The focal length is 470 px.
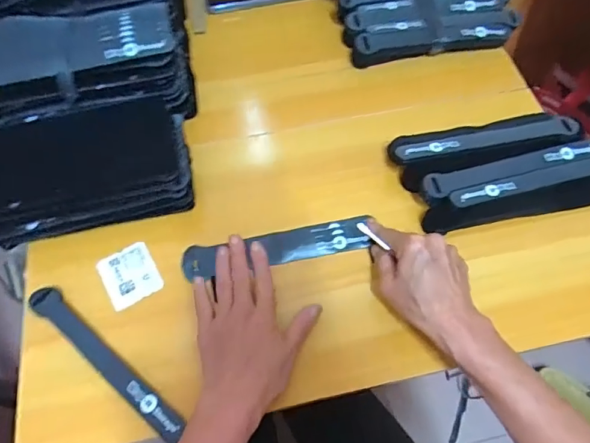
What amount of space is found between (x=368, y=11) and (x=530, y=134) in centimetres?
25.2

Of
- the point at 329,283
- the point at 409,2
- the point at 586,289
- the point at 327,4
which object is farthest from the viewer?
the point at 327,4

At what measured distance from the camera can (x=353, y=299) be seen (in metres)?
0.455

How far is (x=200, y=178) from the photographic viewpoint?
0.543 m

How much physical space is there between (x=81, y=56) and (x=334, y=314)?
1.165 feet

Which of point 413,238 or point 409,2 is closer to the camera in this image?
point 413,238

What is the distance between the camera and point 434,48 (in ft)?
1.913

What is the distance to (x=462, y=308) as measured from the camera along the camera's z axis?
1.258 ft

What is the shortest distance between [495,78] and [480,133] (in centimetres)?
10.0

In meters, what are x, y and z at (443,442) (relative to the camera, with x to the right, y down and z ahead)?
(0.266, 0.397, 0.836)

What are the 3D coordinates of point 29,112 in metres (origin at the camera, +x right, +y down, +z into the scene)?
(-0.278, -0.115, 0.488)

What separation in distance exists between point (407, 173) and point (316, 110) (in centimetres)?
15.4

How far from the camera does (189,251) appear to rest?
473mm

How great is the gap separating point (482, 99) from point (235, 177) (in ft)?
0.976

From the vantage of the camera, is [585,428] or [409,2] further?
[409,2]

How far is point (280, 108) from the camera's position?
0.583m

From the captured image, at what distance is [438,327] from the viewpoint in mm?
378

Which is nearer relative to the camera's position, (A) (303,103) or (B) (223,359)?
(B) (223,359)

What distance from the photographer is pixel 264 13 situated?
65.7 cm

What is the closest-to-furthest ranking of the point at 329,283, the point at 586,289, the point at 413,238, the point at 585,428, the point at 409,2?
the point at 585,428
the point at 413,238
the point at 329,283
the point at 586,289
the point at 409,2

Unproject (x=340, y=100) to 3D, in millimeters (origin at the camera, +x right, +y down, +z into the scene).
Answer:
(56, -149, 576)

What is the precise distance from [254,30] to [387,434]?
52.8 centimetres

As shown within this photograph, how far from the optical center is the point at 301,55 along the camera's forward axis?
610 millimetres
